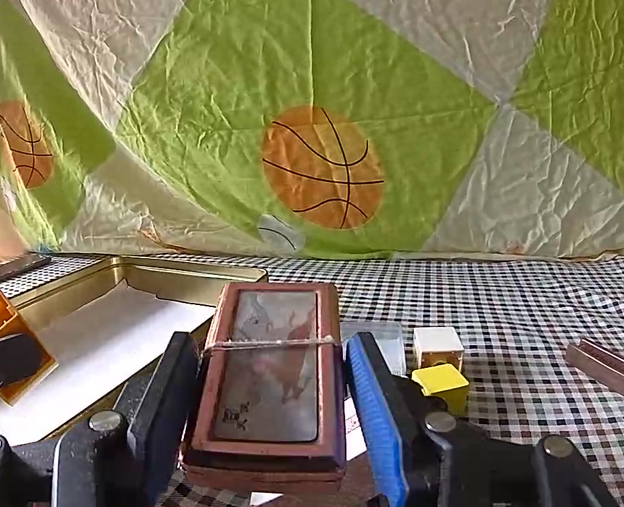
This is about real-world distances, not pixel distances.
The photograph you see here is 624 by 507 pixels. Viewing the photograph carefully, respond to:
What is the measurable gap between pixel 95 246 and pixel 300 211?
34.9 centimetres

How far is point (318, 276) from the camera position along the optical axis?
503 millimetres

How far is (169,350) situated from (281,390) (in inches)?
1.27

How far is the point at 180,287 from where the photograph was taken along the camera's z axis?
0.418 metres

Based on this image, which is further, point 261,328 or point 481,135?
point 481,135

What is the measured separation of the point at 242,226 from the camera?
57.7 cm

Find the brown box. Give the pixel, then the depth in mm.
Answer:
[269, 378], 111 mm

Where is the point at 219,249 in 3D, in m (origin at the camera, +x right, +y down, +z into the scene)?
(-0.136, -0.006, 0.600)

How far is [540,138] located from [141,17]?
0.574m

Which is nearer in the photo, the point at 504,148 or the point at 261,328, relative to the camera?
the point at 261,328

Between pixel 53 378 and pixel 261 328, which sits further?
pixel 53 378

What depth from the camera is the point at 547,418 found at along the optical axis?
8.63 inches

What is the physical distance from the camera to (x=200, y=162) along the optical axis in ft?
1.771

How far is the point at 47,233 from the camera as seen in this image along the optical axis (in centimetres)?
60.0

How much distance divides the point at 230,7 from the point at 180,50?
0.092 meters

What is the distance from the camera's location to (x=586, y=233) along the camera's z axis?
0.477 meters

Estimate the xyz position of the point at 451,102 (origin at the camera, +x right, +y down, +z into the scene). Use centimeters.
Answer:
(17.8, -18.4, 46.8)

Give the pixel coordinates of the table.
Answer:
(600,445)

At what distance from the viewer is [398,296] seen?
43.7cm
